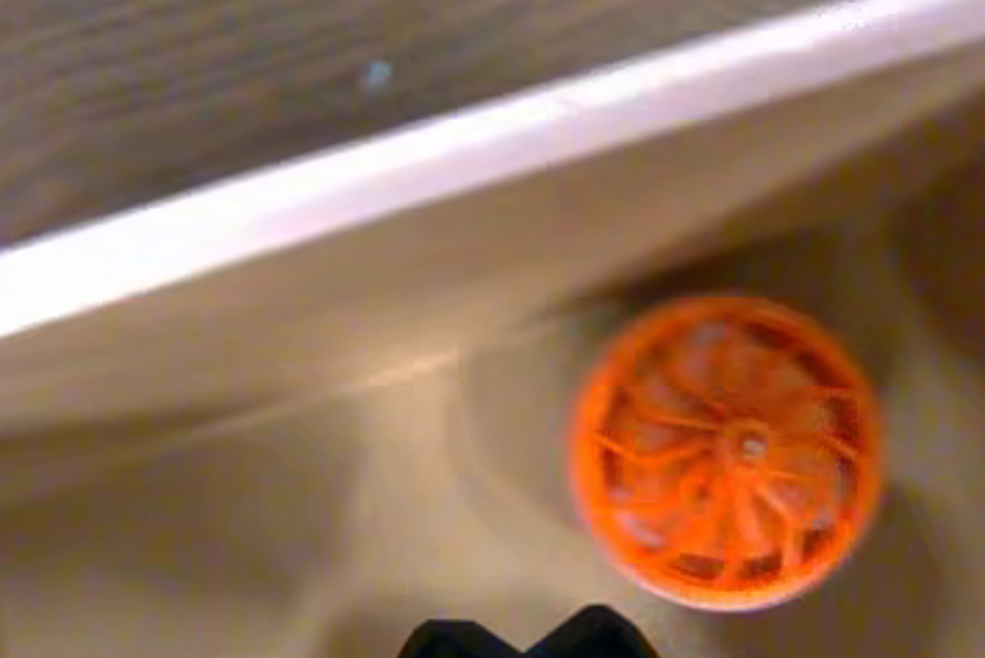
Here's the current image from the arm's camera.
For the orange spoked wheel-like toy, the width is 2.0 in.
